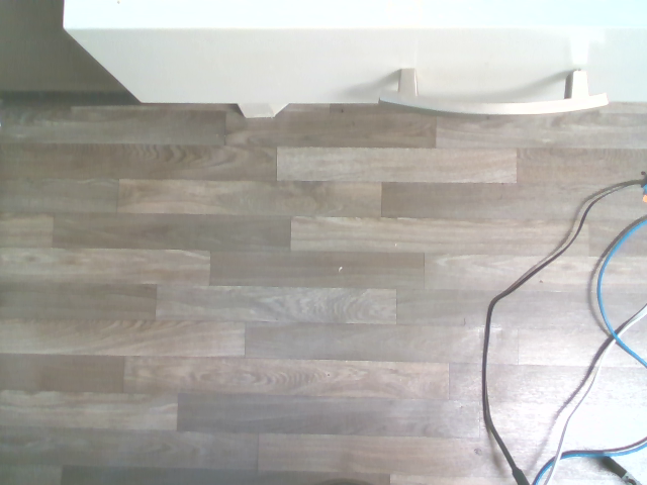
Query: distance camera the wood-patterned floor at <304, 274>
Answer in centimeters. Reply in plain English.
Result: Roughly 111 cm.
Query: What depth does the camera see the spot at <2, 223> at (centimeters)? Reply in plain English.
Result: Approximately 114 cm.
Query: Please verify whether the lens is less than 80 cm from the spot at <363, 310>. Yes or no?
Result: no
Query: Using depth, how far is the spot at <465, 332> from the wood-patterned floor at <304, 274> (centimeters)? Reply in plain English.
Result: Roughly 31 cm.
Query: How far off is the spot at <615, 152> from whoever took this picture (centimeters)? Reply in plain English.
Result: 110 cm from the camera.
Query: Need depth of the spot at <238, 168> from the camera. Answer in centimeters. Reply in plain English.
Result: The camera is 113 cm from the spot at <238, 168>.
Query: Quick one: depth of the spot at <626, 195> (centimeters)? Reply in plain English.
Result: Somewhere near 110 cm.
